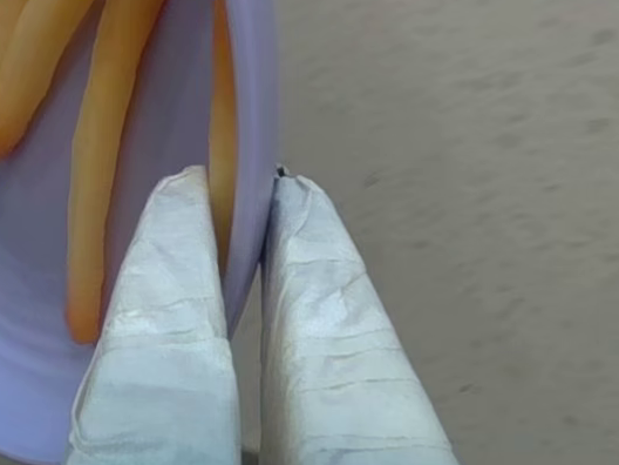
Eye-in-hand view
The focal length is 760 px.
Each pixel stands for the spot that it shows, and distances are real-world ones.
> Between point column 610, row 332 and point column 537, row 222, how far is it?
4.1 centimetres
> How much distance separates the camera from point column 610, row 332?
24.0 centimetres
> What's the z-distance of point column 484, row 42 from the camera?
20.8 centimetres
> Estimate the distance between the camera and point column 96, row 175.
16.5 centimetres
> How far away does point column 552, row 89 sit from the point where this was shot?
21.0 centimetres
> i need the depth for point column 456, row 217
23.5 centimetres
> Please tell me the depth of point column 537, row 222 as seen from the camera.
22.8 centimetres
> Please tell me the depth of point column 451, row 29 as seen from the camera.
20.9 centimetres
